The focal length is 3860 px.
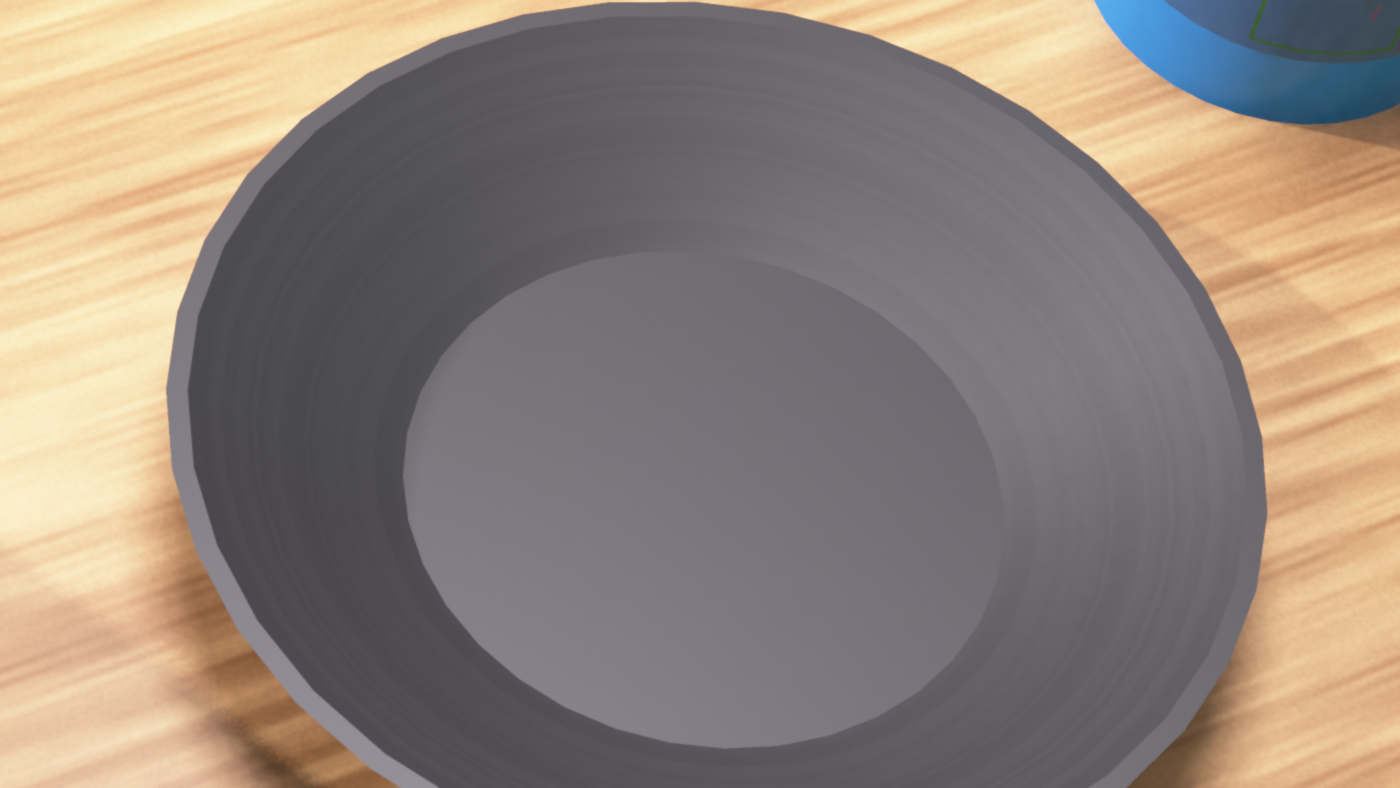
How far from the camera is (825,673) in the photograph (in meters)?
0.545

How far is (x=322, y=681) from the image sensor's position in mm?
512

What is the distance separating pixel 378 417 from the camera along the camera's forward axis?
558mm

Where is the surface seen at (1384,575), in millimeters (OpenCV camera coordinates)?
(102, 27, 575)

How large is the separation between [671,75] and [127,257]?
0.285 feet

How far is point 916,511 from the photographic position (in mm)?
564

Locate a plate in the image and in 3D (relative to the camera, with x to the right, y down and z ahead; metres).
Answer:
[712,421], at (0.002, 0.004, 0.569)

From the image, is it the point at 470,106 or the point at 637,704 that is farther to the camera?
the point at 470,106

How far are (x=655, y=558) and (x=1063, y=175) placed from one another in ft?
0.294

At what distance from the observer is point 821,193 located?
0.591 metres

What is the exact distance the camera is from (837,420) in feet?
1.878

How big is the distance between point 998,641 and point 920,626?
1.1cm

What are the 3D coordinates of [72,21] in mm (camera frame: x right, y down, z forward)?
(-98, -58, 602)

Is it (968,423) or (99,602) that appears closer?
(99,602)

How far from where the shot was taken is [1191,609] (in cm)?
54.2

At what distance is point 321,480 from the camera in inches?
21.43

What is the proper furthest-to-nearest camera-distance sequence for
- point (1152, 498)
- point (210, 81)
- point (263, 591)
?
point (210, 81), point (1152, 498), point (263, 591)

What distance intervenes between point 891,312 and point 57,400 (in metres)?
0.125
